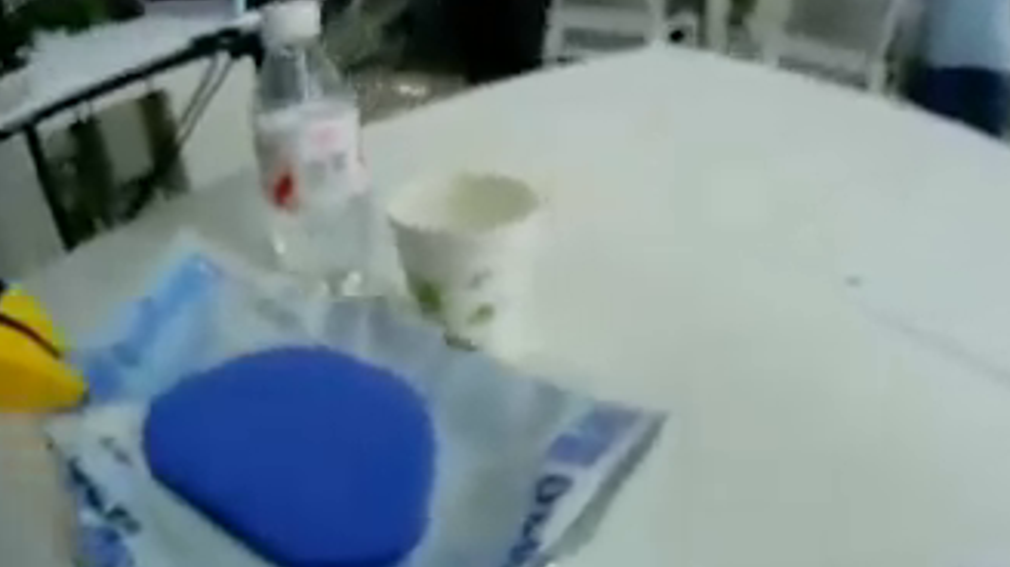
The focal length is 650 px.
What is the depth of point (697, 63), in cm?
86.1
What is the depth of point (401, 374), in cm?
21.1
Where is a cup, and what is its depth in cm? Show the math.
Pixel: (451, 208)
Edges: (401, 261), (534, 261)
Size in the image = 534 − 401 = 133 px
True size ≈ 6.2 cm
Depth = focal length × true size ÷ size in the image = 650 × 6.2 ÷ 133 = 30.3 cm
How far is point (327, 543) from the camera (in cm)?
15.7
